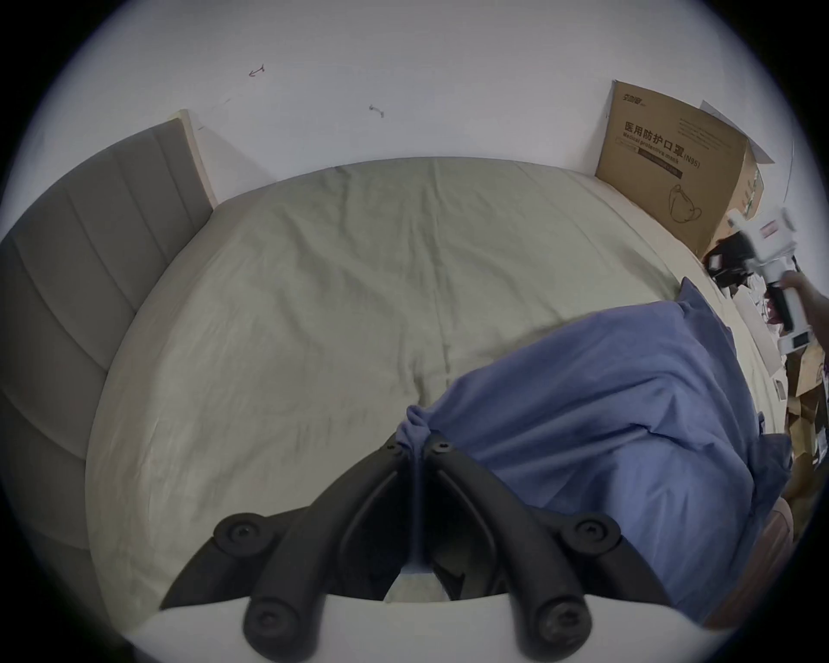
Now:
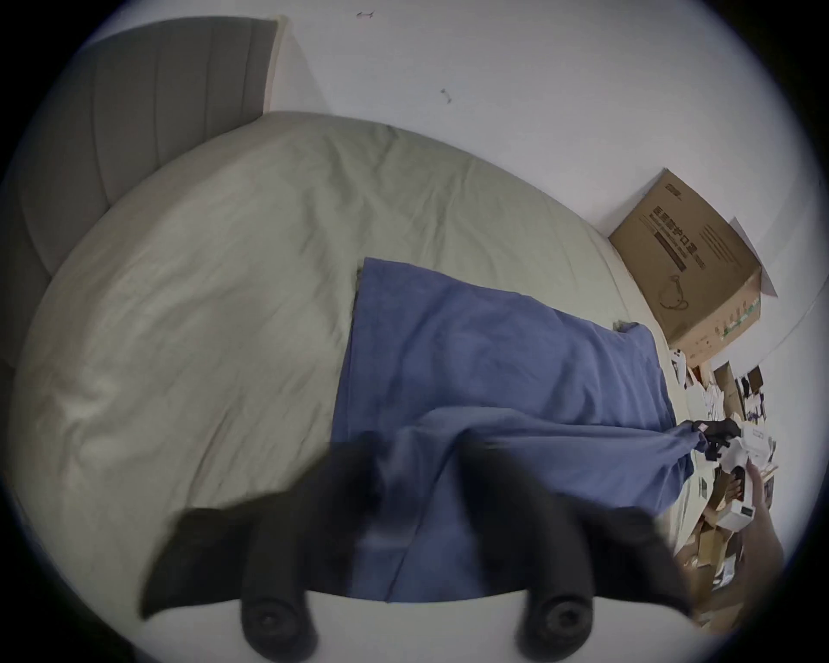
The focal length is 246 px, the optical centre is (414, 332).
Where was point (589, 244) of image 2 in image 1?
[586, 195]
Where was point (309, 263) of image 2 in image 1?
[316, 390]
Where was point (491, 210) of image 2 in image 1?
[480, 213]
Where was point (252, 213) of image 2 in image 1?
[236, 345]
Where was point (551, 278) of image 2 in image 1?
[575, 263]
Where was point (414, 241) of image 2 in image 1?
[418, 302]
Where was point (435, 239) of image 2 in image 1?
[439, 286]
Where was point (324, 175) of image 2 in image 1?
[291, 261]
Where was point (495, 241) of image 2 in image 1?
[501, 250]
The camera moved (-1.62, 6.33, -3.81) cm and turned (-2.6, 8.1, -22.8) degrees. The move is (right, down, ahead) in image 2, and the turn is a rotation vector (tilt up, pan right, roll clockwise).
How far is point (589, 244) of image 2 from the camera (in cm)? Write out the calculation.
Same point in image 1: (586, 195)
Lens distortion: too large to triangulate
Depth by eye: about 60.4 cm
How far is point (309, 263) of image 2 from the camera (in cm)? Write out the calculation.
Same point in image 1: (316, 390)
Lens distortion: too large to triangulate
Depth by eye: about 20.9 cm
